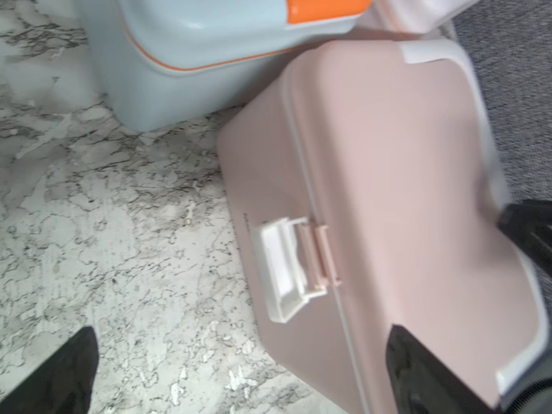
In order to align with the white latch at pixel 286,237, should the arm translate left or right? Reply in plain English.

Aligning the TCP with the white latch at pixel 286,237 requires a shift to the right.

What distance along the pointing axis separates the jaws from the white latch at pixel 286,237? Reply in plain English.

Projected onto the approach axis, the distance from the fingertips to the white latch at pixel 286,237 comes to 6.7cm.

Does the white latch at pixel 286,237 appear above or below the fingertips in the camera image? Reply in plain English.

In the camera image, the white latch at pixel 286,237 is above the fingertips.

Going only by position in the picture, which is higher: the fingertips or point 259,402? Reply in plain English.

In the picture, the fingertips appear higher than point 259,402.

